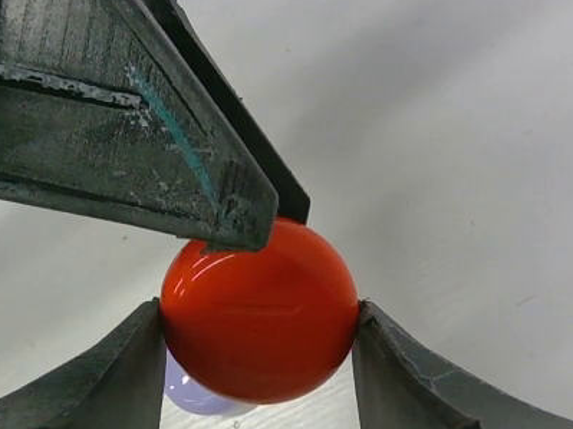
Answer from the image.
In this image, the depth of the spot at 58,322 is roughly 296 mm.
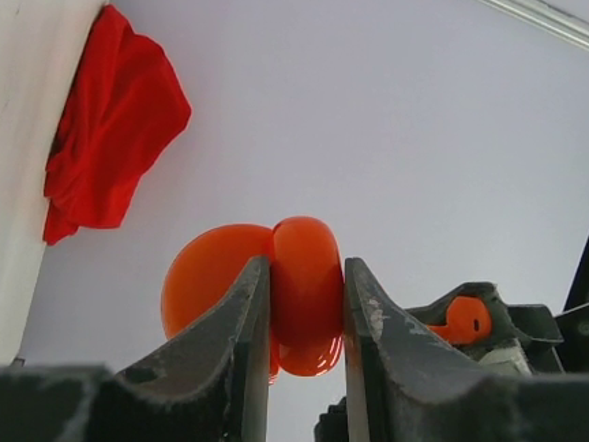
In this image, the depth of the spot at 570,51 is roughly 895 mm.
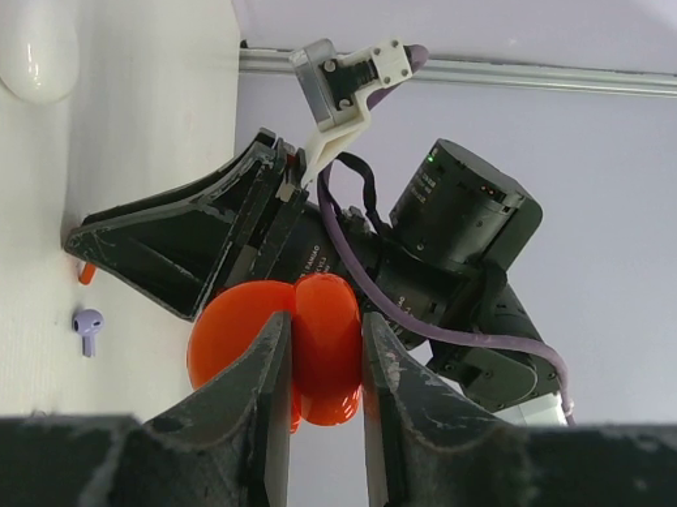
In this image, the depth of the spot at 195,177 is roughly 557 mm.
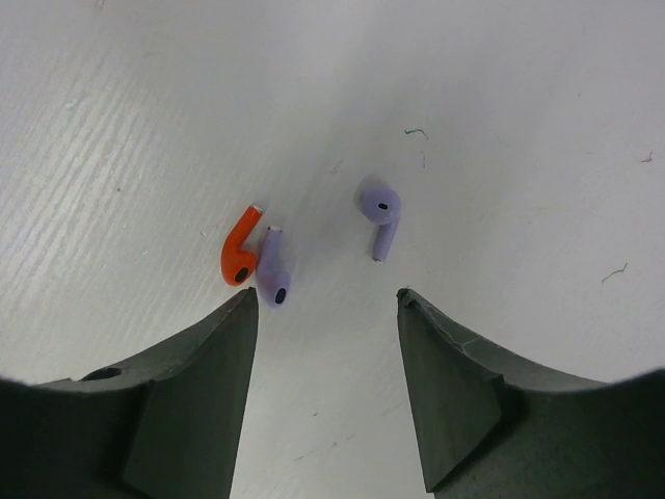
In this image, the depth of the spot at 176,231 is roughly 159 mm.
